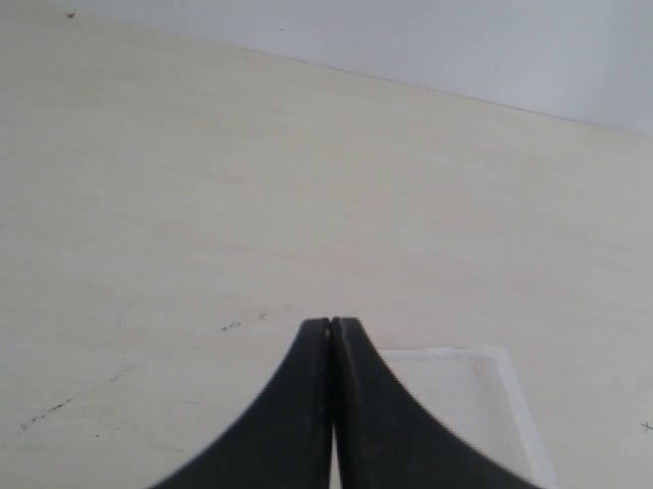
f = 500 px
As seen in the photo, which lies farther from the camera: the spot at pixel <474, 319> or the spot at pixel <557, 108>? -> The spot at pixel <557, 108>
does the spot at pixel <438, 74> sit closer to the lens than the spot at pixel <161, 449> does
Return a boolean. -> False
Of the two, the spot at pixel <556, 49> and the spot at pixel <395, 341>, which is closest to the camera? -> The spot at pixel <395, 341>
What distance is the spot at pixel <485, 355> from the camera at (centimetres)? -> About 39.3 centimetres
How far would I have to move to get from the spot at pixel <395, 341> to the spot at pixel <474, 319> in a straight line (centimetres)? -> About 7.6 centimetres
